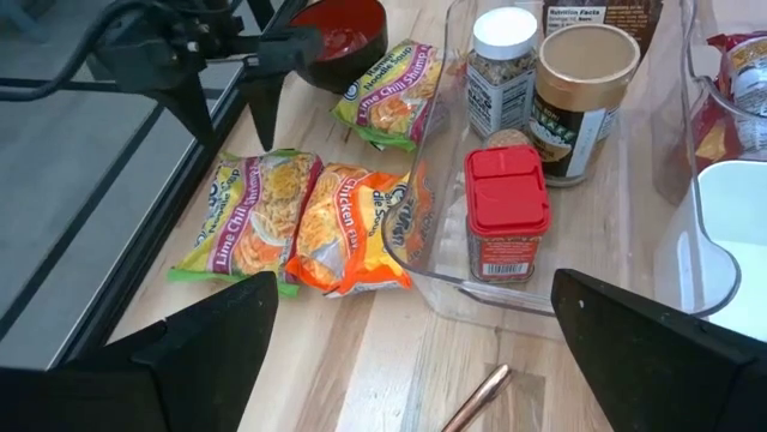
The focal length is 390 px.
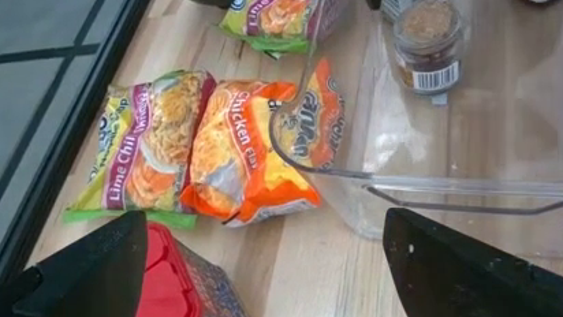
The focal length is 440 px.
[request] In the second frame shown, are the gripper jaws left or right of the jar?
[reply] left
